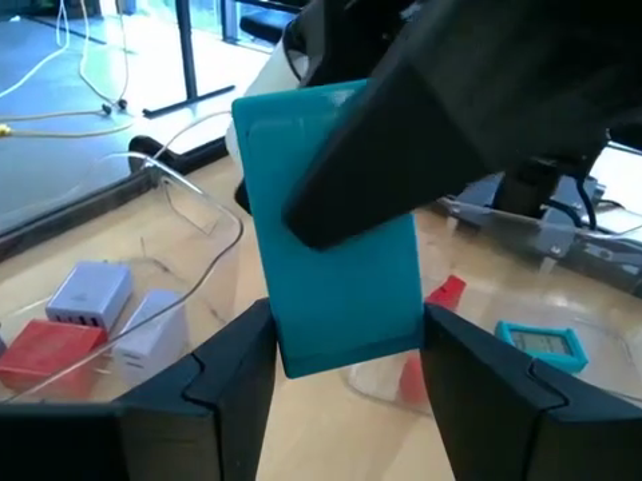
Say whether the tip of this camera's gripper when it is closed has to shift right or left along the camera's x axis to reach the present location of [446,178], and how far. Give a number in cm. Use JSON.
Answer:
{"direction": "right", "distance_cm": 1.8}

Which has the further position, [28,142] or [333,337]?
[28,142]

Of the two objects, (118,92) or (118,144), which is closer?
(118,144)

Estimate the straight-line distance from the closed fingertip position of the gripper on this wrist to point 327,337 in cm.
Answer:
1.4

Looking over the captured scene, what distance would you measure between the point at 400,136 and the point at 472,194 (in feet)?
1.460

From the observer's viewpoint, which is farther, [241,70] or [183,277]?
[241,70]

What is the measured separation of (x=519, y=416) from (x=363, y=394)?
0.894ft

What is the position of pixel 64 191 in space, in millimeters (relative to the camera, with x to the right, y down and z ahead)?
(-1208, -230, 1988)

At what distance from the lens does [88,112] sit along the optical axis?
8.760 ft

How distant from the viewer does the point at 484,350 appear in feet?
0.256

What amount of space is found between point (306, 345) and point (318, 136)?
0.046m

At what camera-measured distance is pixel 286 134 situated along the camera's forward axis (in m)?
0.092

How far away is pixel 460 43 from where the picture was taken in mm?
78

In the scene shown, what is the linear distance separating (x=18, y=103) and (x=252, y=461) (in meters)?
3.368

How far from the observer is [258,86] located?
426 millimetres

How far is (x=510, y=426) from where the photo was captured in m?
0.066

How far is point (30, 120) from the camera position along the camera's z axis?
252.7cm

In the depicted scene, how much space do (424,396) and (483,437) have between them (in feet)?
0.880

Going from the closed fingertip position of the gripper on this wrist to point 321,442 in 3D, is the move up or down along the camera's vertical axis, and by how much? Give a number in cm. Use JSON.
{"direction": "down", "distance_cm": 11.6}

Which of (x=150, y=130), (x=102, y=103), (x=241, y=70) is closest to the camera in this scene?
(x=150, y=130)

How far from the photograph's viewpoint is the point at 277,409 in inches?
12.00

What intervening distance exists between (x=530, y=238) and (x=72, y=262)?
0.456m

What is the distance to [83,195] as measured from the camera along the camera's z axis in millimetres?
462

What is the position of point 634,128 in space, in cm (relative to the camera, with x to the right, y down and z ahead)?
(46.8, -16.7, 65.8)

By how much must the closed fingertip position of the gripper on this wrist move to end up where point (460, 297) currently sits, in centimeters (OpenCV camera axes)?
(11.4, 2.9, 26.7)

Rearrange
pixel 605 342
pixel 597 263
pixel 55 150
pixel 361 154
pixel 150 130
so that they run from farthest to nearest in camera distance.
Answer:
pixel 150 130 → pixel 55 150 → pixel 597 263 → pixel 605 342 → pixel 361 154

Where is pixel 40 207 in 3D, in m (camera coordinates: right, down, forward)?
(-0.293, -0.034, 0.439)
